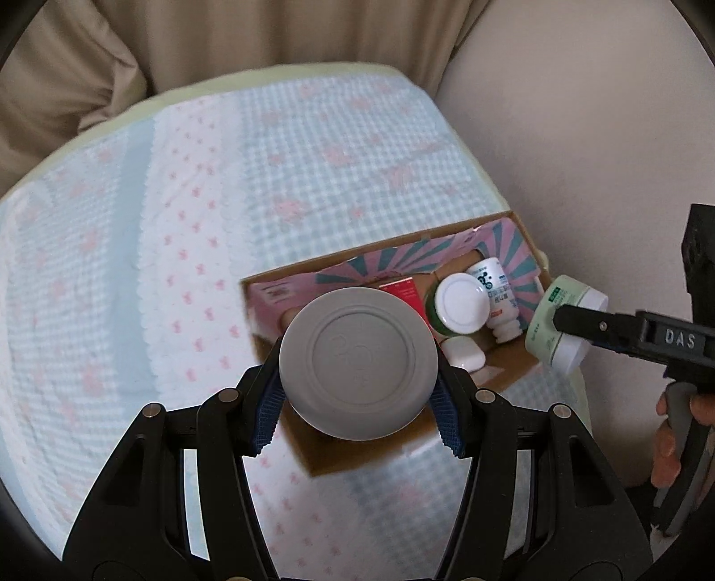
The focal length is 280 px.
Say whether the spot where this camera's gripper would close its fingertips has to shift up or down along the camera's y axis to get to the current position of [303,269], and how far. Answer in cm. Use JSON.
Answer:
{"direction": "up", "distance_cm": 4.0}

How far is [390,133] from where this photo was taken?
43.8cm

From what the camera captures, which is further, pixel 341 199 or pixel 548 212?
pixel 548 212

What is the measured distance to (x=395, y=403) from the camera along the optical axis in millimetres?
82

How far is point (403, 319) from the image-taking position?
0.097 metres

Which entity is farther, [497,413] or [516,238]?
[516,238]

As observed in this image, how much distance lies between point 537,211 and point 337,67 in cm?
59.1

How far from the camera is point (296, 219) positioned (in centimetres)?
34.9

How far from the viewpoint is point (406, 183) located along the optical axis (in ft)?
1.311

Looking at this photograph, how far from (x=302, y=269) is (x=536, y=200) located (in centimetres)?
58.4

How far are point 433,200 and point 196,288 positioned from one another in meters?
0.354

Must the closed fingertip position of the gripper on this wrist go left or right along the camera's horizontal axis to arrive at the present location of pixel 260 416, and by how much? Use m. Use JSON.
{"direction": "left", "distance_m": 0.029}

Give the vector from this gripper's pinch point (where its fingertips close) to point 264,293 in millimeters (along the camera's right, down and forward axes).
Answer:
(-84, -18, 112)

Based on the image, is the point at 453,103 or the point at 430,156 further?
the point at 453,103

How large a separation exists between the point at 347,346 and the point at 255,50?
2.392ft

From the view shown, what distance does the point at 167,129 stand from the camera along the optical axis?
14.59 inches

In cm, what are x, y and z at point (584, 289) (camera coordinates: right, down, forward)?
(15.5, 1.0, 14.0)

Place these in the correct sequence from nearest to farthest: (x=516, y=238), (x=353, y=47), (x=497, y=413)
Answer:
(x=497, y=413) → (x=516, y=238) → (x=353, y=47)

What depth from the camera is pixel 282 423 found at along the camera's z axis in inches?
7.18

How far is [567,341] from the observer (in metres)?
0.140

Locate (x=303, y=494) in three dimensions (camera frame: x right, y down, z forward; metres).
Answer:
(-0.060, 0.245, 0.231)

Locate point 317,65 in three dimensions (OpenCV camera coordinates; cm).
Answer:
(-9.7, -51.5, 52.6)

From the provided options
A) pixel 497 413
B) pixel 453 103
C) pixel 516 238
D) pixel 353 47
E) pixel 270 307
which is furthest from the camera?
pixel 453 103

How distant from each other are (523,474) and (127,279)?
2.016ft

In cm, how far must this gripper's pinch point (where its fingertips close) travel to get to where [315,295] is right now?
16.1

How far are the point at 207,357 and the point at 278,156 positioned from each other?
0.303 metres

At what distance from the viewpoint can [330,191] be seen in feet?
1.222
